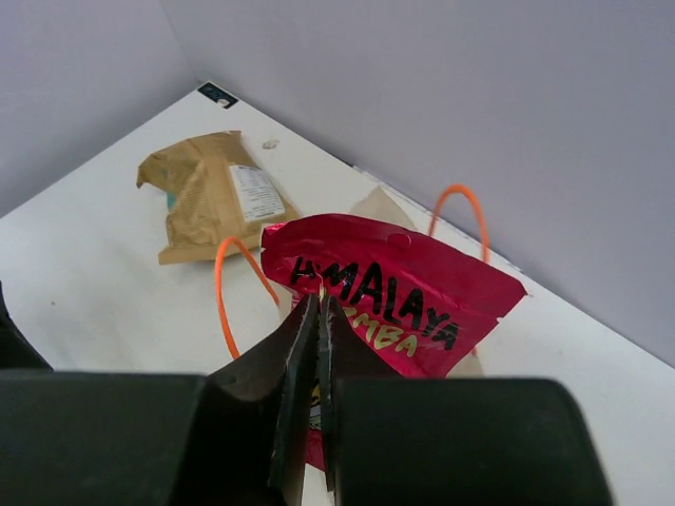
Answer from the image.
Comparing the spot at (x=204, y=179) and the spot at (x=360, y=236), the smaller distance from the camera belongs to the spot at (x=360, y=236).
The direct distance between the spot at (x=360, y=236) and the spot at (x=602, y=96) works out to 330 millimetres.
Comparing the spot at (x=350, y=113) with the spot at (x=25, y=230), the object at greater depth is the spot at (x=25, y=230).
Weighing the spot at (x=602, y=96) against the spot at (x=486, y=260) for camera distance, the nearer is the spot at (x=602, y=96).
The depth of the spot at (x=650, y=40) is 301 millimetres.
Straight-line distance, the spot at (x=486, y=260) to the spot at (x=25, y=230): 778 millimetres.
